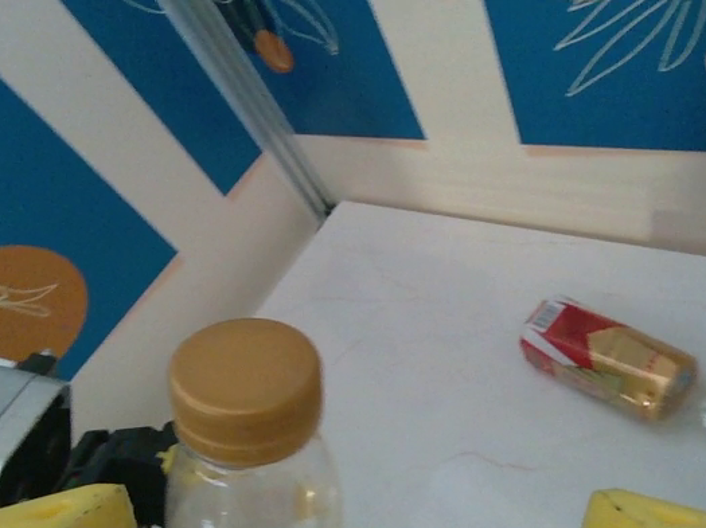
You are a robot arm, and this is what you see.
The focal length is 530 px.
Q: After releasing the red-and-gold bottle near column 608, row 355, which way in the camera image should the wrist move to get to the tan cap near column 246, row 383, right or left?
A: Left.
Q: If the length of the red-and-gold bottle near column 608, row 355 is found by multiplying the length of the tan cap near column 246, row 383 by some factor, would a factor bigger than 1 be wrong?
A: No.
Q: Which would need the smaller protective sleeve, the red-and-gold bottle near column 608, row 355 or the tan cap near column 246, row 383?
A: The tan cap.
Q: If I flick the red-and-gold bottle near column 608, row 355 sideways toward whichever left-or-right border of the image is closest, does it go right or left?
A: Right.
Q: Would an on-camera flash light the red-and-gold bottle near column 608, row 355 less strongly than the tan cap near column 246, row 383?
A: Yes.
